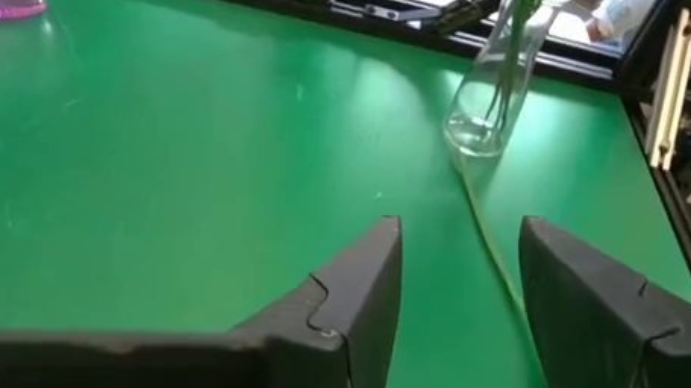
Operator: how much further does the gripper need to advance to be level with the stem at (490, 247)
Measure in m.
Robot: Something like 0.203 m.
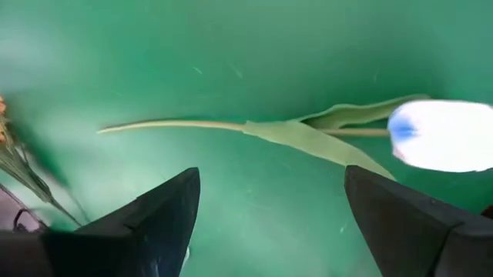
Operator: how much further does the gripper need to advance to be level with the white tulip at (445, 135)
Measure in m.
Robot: Something like 0.013 m.
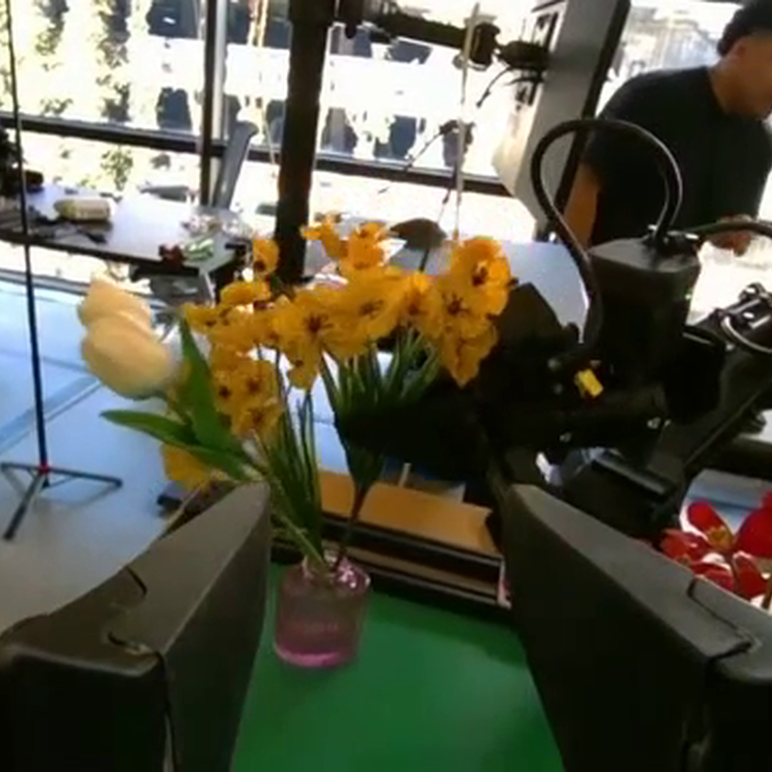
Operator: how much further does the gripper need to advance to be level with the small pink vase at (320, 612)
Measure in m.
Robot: Something like 0.320 m.
